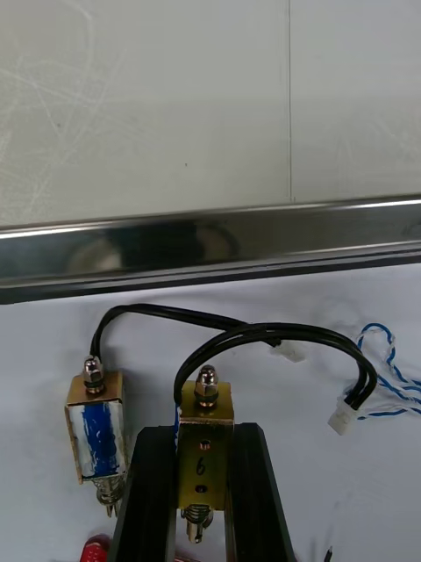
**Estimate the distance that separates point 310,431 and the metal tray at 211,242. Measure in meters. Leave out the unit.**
0.091

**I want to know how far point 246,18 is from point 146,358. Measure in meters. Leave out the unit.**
0.104

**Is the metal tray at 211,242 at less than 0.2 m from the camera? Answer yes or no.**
yes

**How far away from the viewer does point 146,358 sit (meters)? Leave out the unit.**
0.111

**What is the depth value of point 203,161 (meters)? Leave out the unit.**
0.102

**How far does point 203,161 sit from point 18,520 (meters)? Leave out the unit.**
0.135

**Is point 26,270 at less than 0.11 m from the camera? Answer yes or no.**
yes

